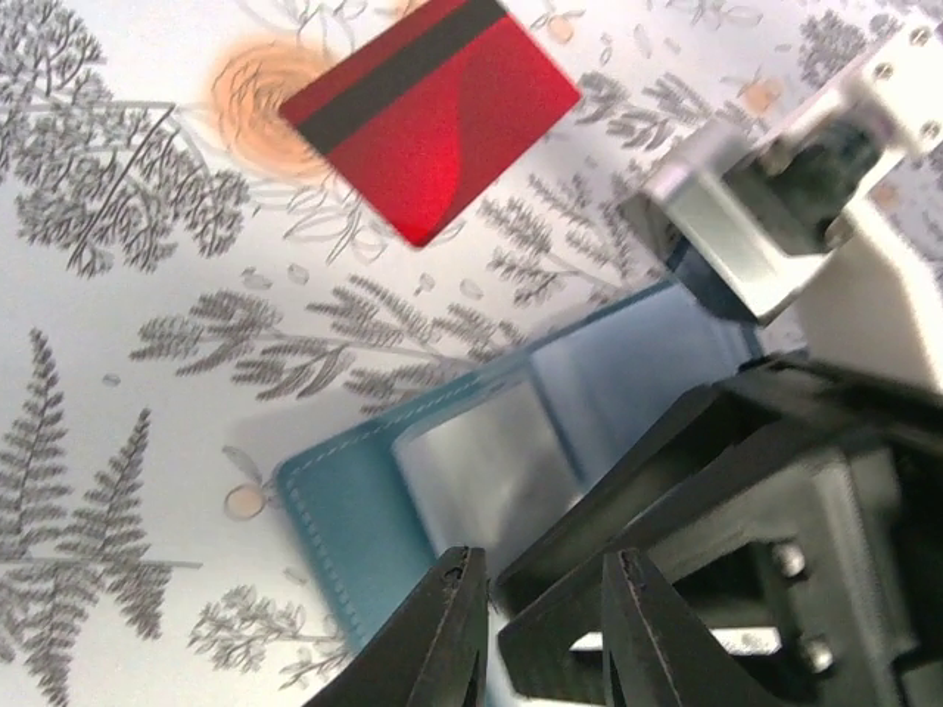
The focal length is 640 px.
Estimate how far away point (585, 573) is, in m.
0.135
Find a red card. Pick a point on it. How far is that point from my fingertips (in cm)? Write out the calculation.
Where the fingertips would meet: pixel (548, 582), depth ~ 9.5 cm
Red card: pixel (422, 117), depth ~ 19.0 cm
Ahead = object depth - fingertip depth = 19.0 - 9.5 = 9.5 cm
Right of the fingertips ~ -3.6 cm
Down from the fingertips ~ -10.4 cm
Distance = sqrt(ahead**2 + right**2 + down**2) = sqrt(9.5**2 + (-3.6)**2 + (-10.4)**2) = 14.5 cm
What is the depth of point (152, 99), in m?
0.159
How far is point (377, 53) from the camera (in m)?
0.187
